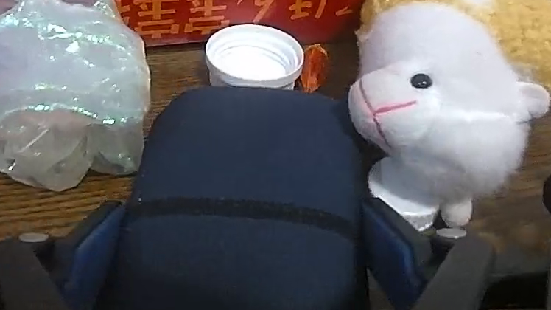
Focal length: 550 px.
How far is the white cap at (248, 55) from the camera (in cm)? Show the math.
True size ≈ 4.2 cm
Edges: (204, 53), (303, 58)
Size in pixels = √((303 - 204)² + (58 - 53)²) = 99 px
Depth = focal length · true size / size in pixels = 550 · 4.2 / 99 = 23.3 cm
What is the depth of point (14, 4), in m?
0.17
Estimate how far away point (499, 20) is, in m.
0.20
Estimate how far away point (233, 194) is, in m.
0.14
